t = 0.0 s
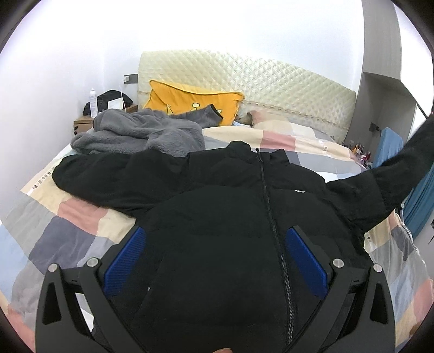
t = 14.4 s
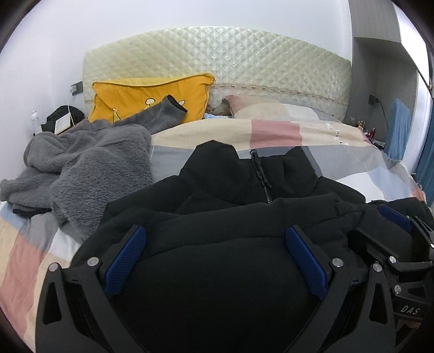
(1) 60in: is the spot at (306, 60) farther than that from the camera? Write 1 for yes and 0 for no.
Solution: 0
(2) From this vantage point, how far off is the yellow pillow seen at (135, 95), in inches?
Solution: 25.0in
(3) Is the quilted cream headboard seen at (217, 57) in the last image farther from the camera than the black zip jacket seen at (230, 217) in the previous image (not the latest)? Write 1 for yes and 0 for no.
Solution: 1
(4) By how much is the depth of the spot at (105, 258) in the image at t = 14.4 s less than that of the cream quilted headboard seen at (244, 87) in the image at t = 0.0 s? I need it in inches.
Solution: 36.8in
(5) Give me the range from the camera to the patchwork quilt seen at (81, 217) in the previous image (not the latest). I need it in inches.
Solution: 11.8in
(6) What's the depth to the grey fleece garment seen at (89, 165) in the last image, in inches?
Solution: 8.6in
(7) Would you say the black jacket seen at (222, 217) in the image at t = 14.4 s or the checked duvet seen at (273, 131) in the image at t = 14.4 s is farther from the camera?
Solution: the checked duvet
